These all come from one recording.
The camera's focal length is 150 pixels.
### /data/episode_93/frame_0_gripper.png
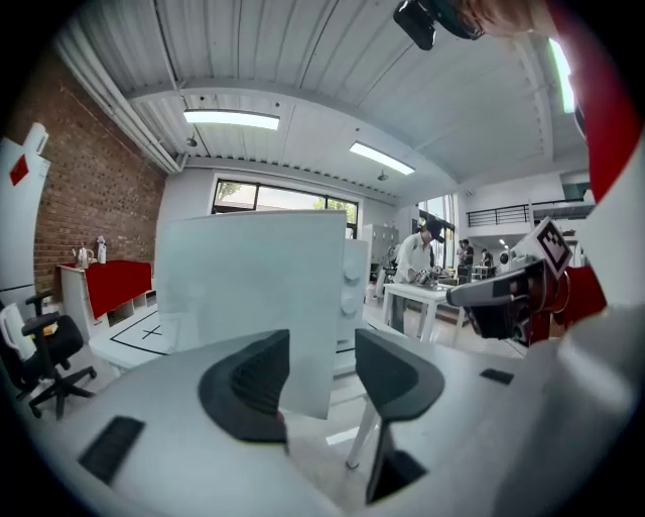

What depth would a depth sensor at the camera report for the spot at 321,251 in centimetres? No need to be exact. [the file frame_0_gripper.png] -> 14 cm
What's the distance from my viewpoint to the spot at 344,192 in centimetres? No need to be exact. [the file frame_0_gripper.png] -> 361 cm
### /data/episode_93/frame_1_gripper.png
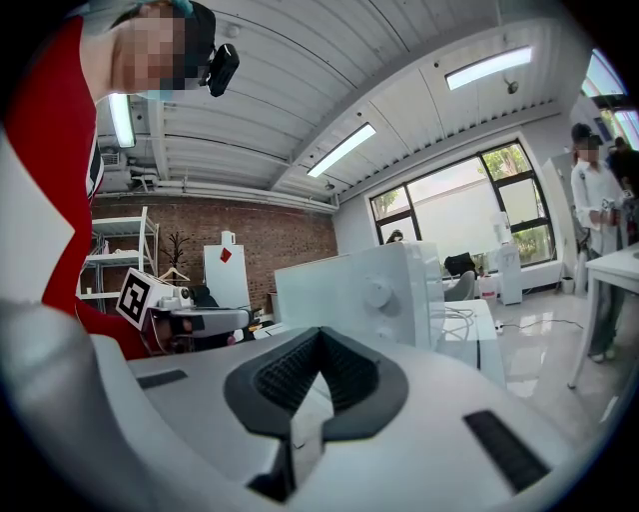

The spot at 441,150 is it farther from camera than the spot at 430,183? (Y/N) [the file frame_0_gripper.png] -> N
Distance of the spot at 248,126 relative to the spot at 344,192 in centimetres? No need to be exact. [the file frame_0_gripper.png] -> 251 cm
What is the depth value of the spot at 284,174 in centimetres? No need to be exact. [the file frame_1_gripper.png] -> 235 cm
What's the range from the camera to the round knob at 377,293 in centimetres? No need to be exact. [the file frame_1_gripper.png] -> 21 cm
